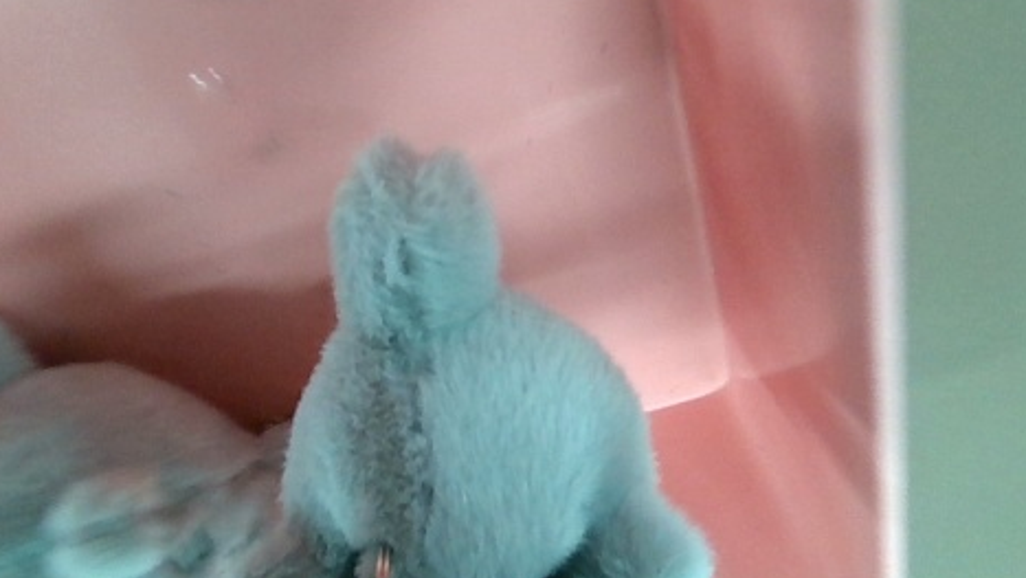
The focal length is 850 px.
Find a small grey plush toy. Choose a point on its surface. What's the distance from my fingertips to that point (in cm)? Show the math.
Where the fingertips would meet: at (460, 570), depth ≈ 16.4 cm
Small grey plush toy: at (471, 434), depth ≈ 13.2 cm
Forward = object depth − fingertip depth = 13.2 − 16.4 = -3.2 cm
Right of the fingertips ≈ 0.4 cm
Down from the fingertips ≈ -3.3 cm
Total distance = √(forward² + right² + down²) = √((-3.2)² + 0.4² + (-3.3)²) = 4.6 cm
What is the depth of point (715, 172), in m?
0.223
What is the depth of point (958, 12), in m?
0.214
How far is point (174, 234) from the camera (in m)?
0.228
